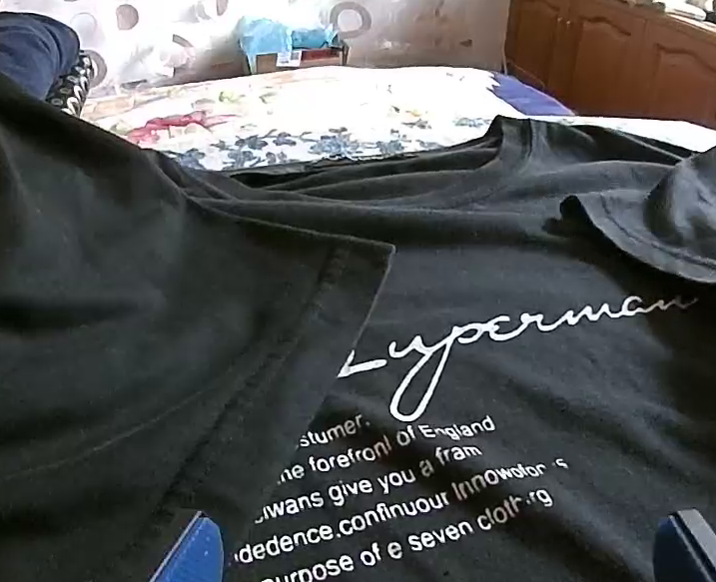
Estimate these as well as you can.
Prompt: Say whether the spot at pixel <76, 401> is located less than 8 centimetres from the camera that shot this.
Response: Nope.

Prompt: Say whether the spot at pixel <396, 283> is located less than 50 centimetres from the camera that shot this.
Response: Yep.

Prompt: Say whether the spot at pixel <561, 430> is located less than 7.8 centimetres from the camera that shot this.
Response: Nope.

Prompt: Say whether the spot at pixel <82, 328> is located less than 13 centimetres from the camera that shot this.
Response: Nope.

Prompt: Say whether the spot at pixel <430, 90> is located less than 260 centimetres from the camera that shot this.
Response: Yep.

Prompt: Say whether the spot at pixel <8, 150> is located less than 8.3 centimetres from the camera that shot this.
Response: Nope.

